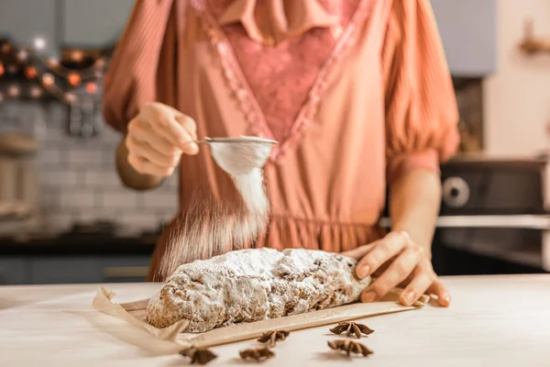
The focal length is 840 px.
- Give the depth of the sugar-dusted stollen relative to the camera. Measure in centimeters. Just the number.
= 86.1
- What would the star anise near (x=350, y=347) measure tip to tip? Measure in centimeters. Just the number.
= 4.0
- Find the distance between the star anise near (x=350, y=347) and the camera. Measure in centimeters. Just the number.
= 74.3
